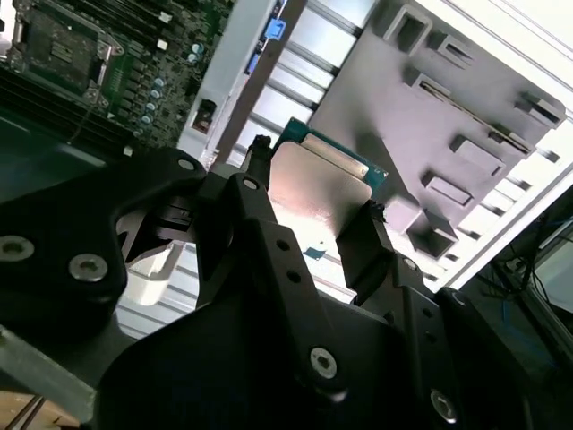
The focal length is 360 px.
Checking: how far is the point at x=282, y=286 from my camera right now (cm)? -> Around 7.3 cm.
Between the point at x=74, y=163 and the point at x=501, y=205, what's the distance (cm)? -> Somewhere around 48.0 cm.
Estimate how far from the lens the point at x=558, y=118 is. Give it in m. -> Depth: 0.334 m.
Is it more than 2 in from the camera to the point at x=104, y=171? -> Yes.
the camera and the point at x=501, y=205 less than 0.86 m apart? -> Yes.
